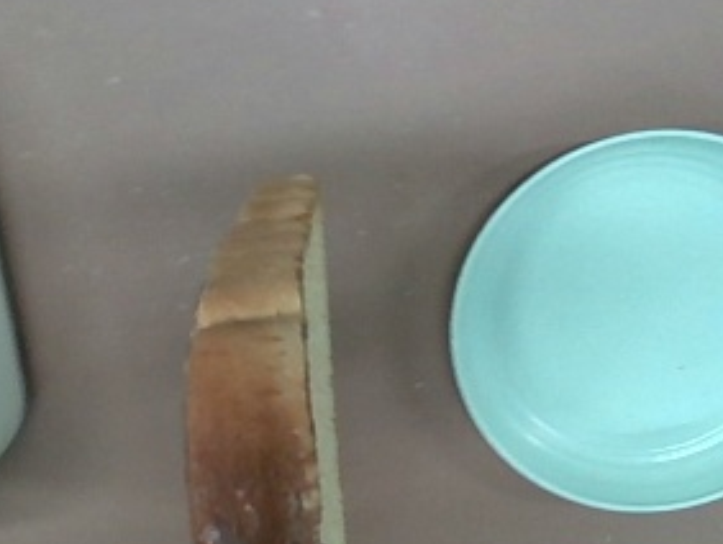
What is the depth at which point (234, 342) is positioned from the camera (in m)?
0.145

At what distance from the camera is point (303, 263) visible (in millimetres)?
173

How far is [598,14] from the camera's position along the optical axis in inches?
18.74

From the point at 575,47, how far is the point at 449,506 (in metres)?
0.253

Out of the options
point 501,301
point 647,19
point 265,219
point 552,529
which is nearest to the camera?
point 265,219

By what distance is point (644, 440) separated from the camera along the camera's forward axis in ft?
1.750

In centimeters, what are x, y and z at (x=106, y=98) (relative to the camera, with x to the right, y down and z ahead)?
(-12.8, -8.7, 48.9)

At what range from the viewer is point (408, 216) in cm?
50.5

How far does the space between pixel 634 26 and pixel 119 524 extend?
38.0 centimetres

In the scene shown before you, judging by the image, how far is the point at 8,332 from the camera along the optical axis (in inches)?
19.75

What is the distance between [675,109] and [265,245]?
36.3cm

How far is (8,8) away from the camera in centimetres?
47.7

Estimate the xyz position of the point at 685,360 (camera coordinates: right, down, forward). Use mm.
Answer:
(166, 45, 521)

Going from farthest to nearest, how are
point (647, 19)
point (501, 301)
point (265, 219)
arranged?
point (501, 301) → point (647, 19) → point (265, 219)

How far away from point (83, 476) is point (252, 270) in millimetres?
420

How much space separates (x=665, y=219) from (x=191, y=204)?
0.781 feet

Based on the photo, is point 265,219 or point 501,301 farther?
point 501,301

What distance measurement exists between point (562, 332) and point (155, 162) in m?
0.225

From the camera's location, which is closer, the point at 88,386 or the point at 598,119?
the point at 598,119

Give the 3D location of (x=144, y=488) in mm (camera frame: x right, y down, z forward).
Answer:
(-120, 119, 550)

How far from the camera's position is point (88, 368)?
20.87 inches

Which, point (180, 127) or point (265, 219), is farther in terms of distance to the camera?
point (180, 127)

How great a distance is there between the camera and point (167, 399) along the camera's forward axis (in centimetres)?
53.4
